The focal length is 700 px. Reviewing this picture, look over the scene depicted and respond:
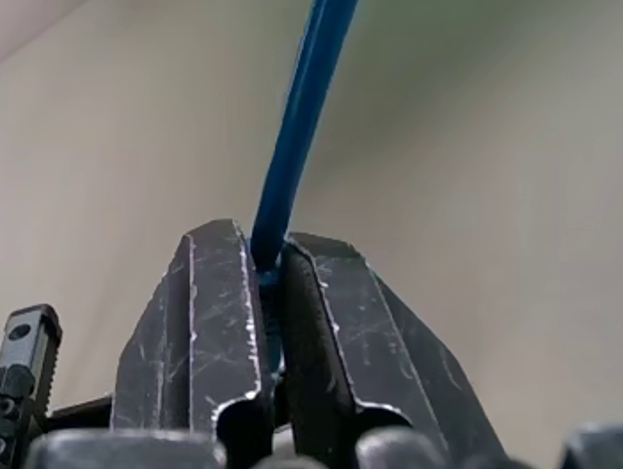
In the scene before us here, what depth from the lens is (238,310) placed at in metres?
0.075

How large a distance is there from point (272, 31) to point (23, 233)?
15.3 cm

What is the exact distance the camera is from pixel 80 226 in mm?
274

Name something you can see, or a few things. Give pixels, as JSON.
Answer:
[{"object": "cable", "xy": [334, 41]}]

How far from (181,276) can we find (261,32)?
177mm

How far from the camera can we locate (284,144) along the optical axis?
0.087 metres

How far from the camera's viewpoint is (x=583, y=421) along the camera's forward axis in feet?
0.414

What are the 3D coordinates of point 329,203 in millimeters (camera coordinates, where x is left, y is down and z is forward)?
(-4, -8, 191)

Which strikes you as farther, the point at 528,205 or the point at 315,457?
the point at 528,205

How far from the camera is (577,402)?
0.421 feet

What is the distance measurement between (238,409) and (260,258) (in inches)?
1.33

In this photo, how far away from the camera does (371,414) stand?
0.216 feet

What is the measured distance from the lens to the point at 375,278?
0.085m

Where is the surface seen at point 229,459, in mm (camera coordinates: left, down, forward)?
(8, 21, 66)

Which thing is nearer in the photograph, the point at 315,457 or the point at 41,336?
the point at 315,457

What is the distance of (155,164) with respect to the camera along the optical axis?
25.5 centimetres

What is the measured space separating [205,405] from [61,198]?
0.256 m

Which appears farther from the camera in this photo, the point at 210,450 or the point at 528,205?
the point at 528,205
